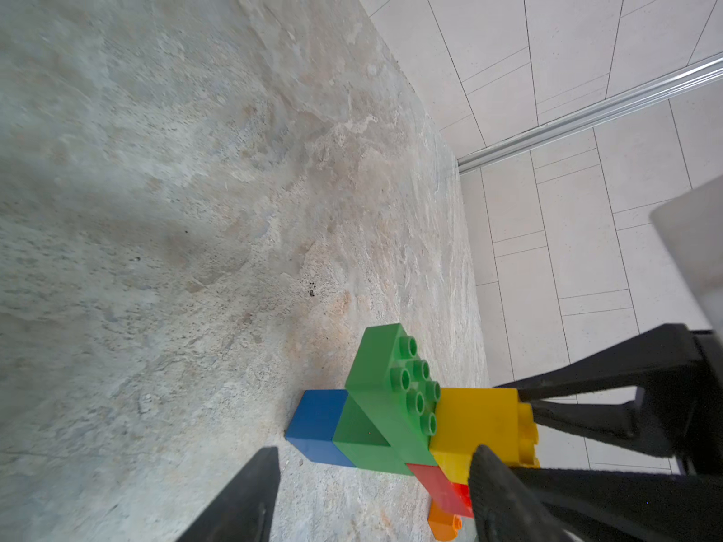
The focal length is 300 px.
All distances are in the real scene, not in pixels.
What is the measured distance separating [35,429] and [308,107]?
0.249 metres

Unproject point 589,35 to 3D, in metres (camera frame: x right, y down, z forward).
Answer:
(0.391, -0.376, 0.519)

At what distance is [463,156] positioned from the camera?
79.7cm

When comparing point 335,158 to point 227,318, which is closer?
point 227,318

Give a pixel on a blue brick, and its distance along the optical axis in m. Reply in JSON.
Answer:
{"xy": [319, 422], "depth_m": 0.172}

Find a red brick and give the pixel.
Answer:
[441, 489]

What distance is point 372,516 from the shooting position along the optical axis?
23.4 cm

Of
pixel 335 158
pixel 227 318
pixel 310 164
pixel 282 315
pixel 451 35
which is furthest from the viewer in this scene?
pixel 451 35

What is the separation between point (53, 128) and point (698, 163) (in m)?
0.930

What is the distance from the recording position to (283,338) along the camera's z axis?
19.3 cm

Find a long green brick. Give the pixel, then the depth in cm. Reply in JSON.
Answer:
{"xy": [392, 375], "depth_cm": 11.4}

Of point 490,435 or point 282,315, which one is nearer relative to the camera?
point 490,435

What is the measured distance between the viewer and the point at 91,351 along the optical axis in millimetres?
117

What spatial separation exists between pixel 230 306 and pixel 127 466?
75 millimetres

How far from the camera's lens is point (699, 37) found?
534mm

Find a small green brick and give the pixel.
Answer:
(367,439)

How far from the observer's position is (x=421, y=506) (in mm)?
301

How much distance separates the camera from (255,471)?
8.0cm

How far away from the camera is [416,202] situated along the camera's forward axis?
45.6 cm

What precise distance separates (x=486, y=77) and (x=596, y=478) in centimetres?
65.3

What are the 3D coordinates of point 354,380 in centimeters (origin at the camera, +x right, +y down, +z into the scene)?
(-0.3, 4.0, 11.6)
